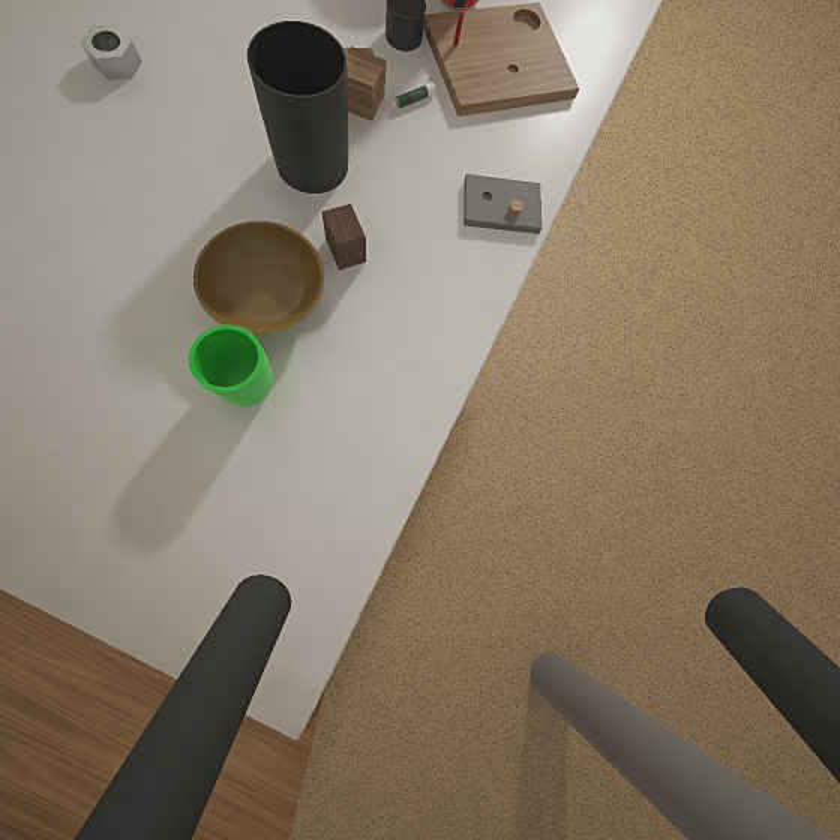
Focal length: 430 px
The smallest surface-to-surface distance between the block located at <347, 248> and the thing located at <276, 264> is 1.5 cm.
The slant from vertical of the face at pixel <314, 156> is 2 degrees.
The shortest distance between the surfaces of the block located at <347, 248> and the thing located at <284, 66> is 4.7 cm.
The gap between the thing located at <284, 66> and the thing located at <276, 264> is 5.8 cm.
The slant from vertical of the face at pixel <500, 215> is 88 degrees.
